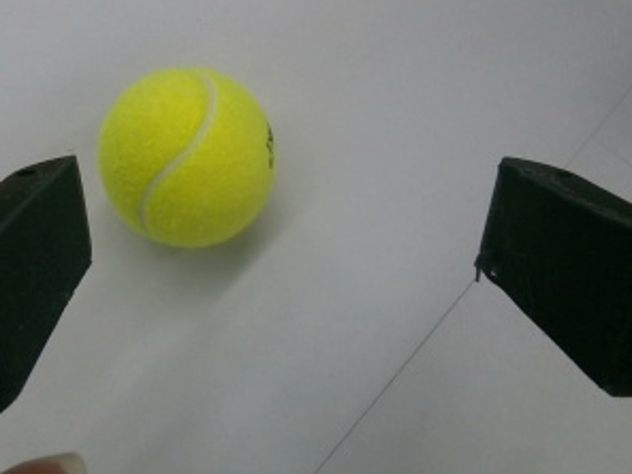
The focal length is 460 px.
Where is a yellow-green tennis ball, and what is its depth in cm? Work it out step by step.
Pixel: (184, 137)
Edge pixels: (186, 69), (186, 246)
Apparent span = 246 - 69 = 177 px
Physical span ≈ 6.1 cm
Depth = focal length * physical span / apparent span = 460 * 6.1 / 177 = 15.9 cm
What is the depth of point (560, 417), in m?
0.183
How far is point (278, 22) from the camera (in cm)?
24.7
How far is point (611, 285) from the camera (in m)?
0.069
